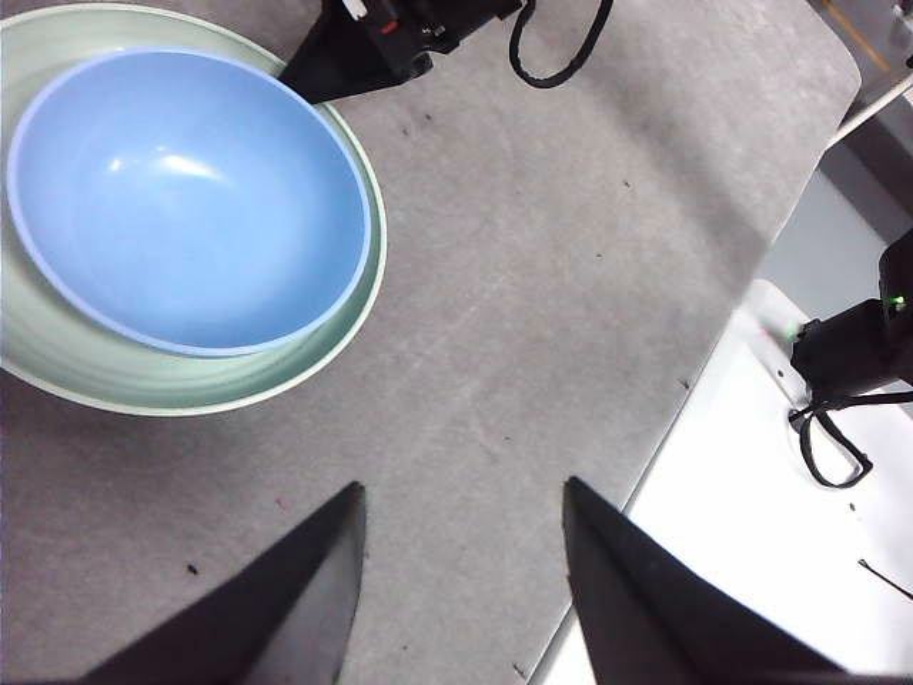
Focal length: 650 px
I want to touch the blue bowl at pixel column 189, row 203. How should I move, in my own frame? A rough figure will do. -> Left: 13 cm; up: 3 cm; forward: 20 cm.
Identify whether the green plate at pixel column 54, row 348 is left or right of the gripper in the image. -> Left.
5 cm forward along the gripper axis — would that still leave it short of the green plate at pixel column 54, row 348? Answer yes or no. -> Yes.
